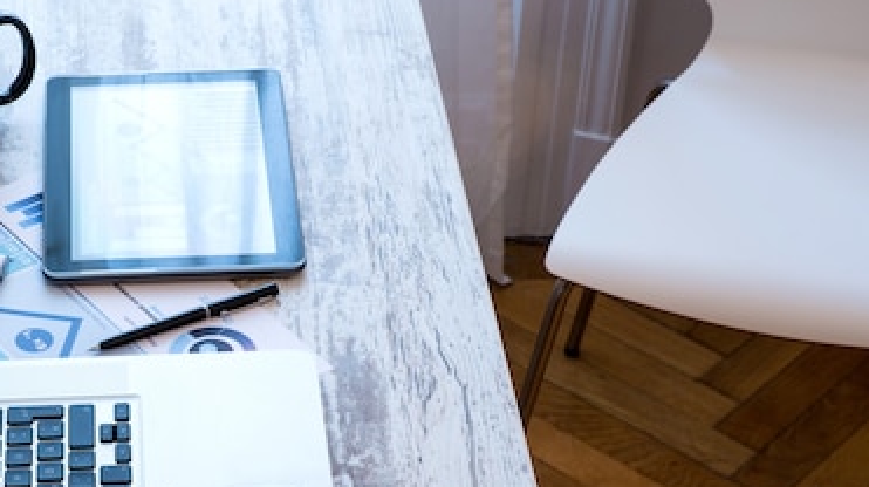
The camera sees the paper document at x=57, y=305 at a depth of 5.4 ft.
Measured from the camera, the black pen is 5.4 ft away.
The black pen at x=190, y=317 and the tablet at x=169, y=176 are 0.5 ft apart.
From the lens, pixel x=153, y=167 is about 5.8 ft away.
From the viewpoint of this photo, the tablet is 5.7 ft away.
From where the picture was taken, pixel x=457, y=275 is about 5.5 ft away.
Looking through the camera, pixel x=209, y=113 is about 5.9 ft away.
Pixel x=141, y=247 has a depth from the camera of 5.6 ft.
